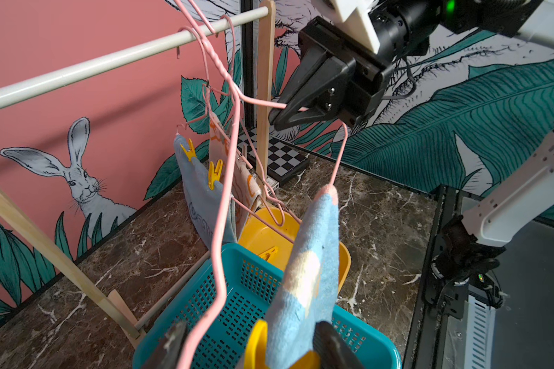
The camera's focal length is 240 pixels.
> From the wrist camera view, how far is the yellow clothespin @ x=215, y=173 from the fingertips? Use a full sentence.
The yellow clothespin @ x=215, y=173 is located 0.367 m from the end effector's fingertips.
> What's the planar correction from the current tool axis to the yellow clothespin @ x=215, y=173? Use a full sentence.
The sideways and vertical offset from the gripper's axis to the yellow clothespin @ x=215, y=173 is 0.061 m to the left and 0.075 m down.
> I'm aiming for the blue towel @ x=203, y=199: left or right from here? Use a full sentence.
With the gripper as reference, the blue towel @ x=203, y=199 sits to the left.
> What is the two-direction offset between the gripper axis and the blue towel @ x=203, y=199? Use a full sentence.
To line the gripper up with the blue towel @ x=203, y=199 in its own frame, it should move 0.095 m to the left and 0.145 m down.
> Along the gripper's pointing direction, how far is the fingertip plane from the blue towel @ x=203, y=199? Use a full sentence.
The forward offset of the blue towel @ x=203, y=199 from the gripper's fingertips along the tool axis is 0.387 m.
